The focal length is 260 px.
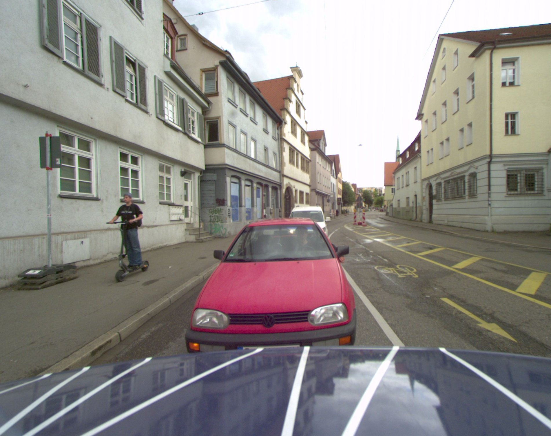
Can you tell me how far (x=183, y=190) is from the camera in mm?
12597

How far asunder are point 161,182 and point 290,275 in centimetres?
966

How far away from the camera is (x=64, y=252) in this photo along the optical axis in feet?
22.3

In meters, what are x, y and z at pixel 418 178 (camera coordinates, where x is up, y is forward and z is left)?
(4.24, 26.72, -15.60)

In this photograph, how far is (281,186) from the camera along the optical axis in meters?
24.1

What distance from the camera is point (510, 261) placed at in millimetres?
7194

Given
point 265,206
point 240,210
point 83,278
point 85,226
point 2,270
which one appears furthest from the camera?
point 265,206

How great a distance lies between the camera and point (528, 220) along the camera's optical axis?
13.5 m

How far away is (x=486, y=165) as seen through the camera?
14.1 meters

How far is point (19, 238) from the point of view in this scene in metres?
5.98

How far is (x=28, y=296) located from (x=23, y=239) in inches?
51.2

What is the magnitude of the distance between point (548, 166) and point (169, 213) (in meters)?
20.1

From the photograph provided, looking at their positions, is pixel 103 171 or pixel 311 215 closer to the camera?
pixel 103 171

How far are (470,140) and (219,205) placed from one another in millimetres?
16600

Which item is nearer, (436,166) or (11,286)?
(11,286)

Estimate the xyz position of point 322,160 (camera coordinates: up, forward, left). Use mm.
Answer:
(9036, 40807, -7735)

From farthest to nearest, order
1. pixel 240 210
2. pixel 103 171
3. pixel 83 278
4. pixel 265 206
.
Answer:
pixel 265 206, pixel 240 210, pixel 103 171, pixel 83 278

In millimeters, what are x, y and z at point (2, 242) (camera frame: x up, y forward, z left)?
(-453, 5673, 5072)

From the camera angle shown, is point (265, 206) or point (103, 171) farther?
point (265, 206)

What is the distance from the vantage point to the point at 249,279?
123 inches

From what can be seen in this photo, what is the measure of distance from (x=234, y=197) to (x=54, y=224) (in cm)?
971

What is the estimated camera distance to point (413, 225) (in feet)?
71.7

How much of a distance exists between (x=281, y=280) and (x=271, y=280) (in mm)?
115
